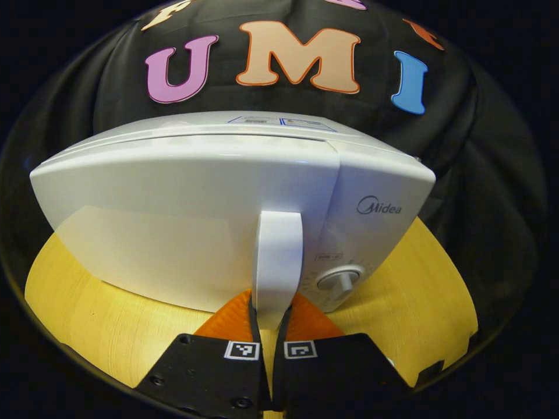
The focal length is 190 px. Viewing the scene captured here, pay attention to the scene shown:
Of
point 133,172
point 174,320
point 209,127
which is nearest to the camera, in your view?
point 133,172

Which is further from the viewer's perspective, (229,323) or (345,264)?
(345,264)

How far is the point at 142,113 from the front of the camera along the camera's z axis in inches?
18.12

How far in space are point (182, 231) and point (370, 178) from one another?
105 millimetres

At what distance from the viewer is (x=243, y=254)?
0.356ft

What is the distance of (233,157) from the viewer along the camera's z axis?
0.07 metres

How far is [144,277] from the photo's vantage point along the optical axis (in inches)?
5.42

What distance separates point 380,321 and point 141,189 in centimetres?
34.9

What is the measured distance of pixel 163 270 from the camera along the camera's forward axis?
125 millimetres

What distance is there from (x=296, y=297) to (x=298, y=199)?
0.08 metres

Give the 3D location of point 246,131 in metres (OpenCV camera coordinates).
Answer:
(-0.018, -0.049, 0.093)

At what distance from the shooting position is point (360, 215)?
94 millimetres

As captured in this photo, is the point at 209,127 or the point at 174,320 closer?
the point at 209,127

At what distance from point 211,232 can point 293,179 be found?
0.06 meters

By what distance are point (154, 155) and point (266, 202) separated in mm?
59

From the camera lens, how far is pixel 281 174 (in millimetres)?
76

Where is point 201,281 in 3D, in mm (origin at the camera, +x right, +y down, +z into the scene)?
(-63, 67, 132)

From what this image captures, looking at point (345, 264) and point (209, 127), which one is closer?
point (209, 127)

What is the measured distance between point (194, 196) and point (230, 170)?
24 mm

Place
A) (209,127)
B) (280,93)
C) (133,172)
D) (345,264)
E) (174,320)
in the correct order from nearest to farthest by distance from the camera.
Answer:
(133,172)
(209,127)
(345,264)
(174,320)
(280,93)

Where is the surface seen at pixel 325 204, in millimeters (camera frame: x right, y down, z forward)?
(22, -3, 86)

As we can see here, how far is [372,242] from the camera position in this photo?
111 mm

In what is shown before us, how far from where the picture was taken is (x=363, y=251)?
116 mm
